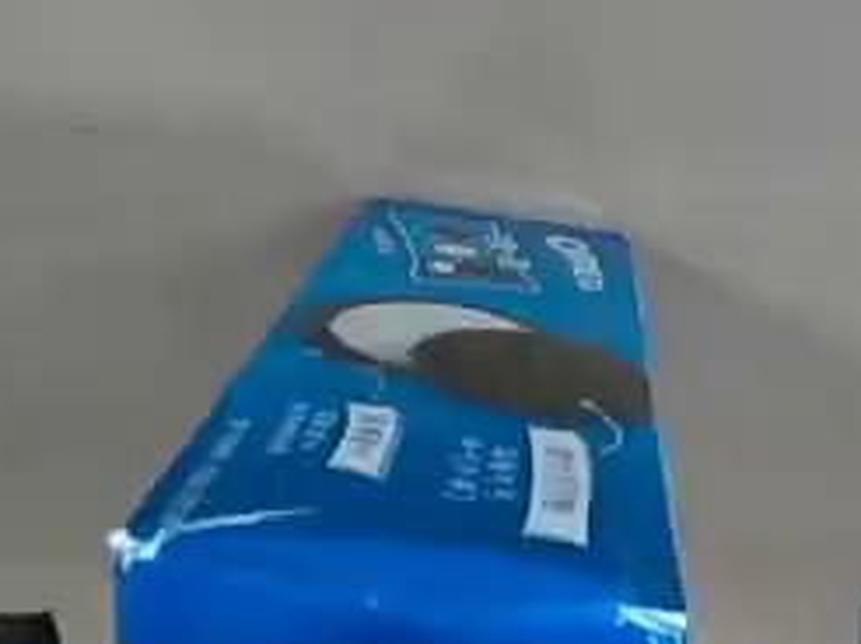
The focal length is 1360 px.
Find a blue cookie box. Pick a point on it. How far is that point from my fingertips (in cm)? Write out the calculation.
Where the fingertips would meet: pixel (476, 617), depth ≈ 15.6 cm
Blue cookie box: pixel (421, 523), depth ≈ 14.8 cm
Ahead = object depth − fingertip depth = 14.8 − 15.6 = -0.8 cm
Right of the fingertips ≈ -0.6 cm
Down from the fingertips ≈ -1.3 cm
Distance = √(ahead² + right² + down²) = √((-0.8)² + (-0.6)² + (-1.3)²) = 1.6 cm
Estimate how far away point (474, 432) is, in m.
0.175
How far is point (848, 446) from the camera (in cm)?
31.5
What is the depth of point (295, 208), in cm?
31.1
